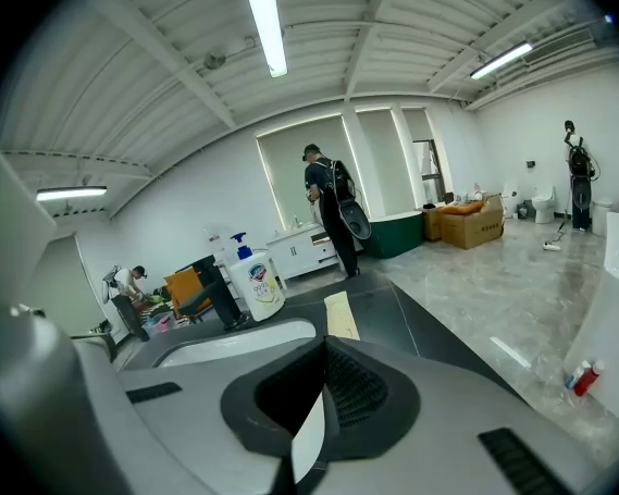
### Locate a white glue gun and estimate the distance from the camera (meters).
not in frame

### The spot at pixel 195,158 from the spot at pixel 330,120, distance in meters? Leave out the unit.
2.52

